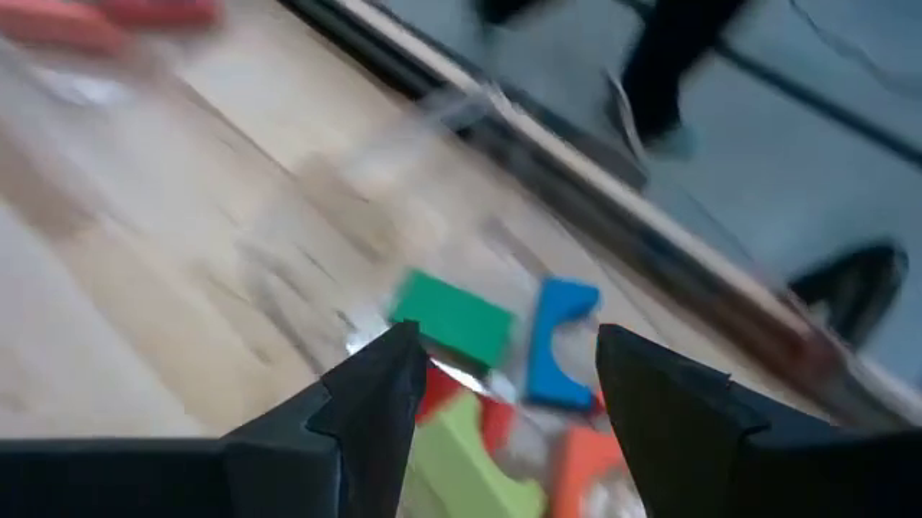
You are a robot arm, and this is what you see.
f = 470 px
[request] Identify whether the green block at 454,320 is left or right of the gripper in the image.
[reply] left
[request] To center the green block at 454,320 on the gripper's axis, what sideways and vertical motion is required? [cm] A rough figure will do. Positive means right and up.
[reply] -2, -5
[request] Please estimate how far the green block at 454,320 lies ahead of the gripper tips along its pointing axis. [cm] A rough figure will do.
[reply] 11
